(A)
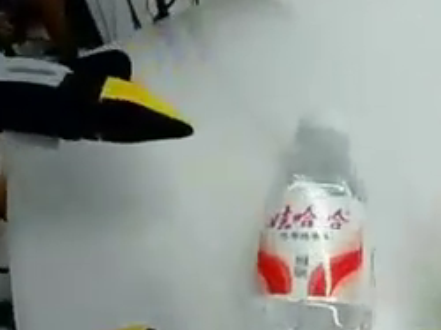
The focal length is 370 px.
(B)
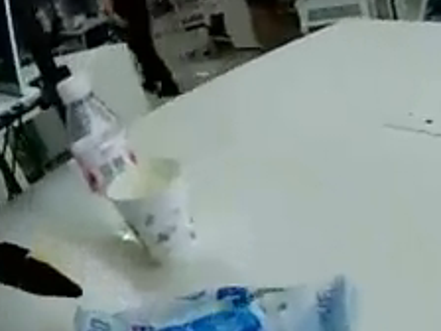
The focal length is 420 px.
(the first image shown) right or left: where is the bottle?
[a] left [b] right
b
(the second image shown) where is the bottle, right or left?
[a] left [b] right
a
